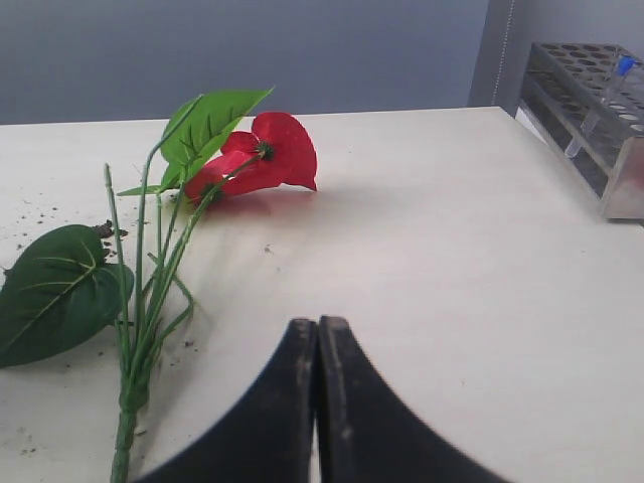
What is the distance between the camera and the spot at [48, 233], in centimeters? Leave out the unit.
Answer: 33.3
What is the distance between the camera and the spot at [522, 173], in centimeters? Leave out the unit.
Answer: 56.3
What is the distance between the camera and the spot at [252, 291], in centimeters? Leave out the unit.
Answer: 39.8
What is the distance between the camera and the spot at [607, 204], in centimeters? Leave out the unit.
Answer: 47.0
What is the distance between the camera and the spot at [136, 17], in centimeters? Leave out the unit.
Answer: 90.3
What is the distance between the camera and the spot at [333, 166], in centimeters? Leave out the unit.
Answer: 57.2
